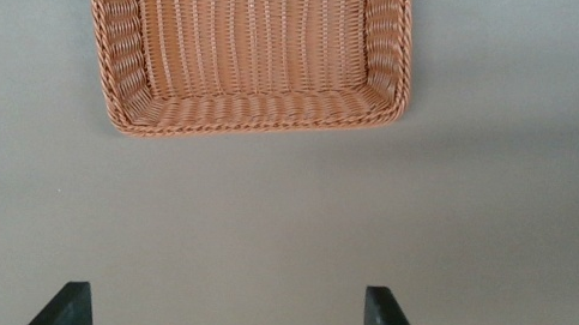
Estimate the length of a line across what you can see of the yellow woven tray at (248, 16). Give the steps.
Actual span ≈ 34.4 cm
Edges: (95, 24), (409, 7)
Apparent span = √((409 − 95)² + (24 − 7)²) = 314 px
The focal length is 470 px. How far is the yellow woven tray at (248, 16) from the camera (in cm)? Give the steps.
Depth = focal length × actual span / apparent span = 470 × 34.4 / 314 = 51.5 cm
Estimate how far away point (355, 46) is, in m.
0.568
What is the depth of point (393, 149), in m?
0.597
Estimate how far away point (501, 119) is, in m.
0.585
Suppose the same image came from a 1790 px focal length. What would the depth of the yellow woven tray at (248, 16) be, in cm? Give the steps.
Depth = focal length × actual span / apparent span = 1790 × 34.4 / 314 = 196.1 cm
